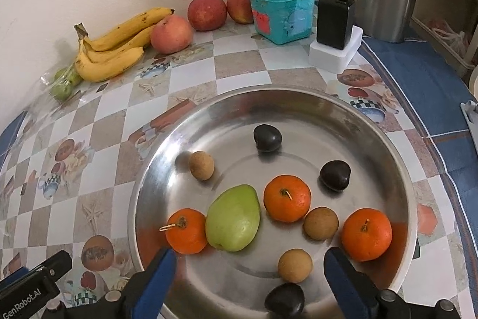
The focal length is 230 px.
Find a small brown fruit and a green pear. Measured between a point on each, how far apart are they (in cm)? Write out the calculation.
Small brown fruit: at (322, 223), depth: about 16.0 cm
Green pear: at (231, 225), depth: about 15.6 cm
Offset in the image plane: about 6.6 cm
Depth offset = 16.0 - 15.6 = 0.4 cm
Distance = sqrt(offset in the image plane^2 + depth offset^2) = sqrt(6.6^2 + 0.4^2) = 6.6 cm
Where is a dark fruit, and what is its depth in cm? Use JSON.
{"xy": [334, 173], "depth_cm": 18.0}
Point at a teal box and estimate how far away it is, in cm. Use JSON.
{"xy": [281, 5], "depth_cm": 22.5}
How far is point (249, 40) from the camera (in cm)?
30.4
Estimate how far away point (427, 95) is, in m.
0.223
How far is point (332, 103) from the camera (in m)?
0.193
